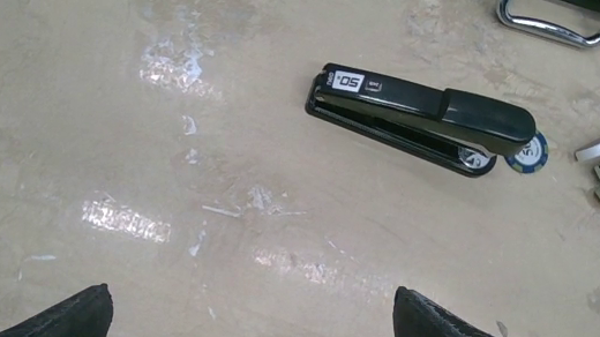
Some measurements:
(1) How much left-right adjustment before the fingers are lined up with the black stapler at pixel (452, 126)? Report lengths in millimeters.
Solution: right by 121 mm
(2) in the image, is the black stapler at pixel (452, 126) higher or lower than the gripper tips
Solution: higher
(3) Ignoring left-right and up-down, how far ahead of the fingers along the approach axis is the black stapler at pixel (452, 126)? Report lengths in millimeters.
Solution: about 177 mm
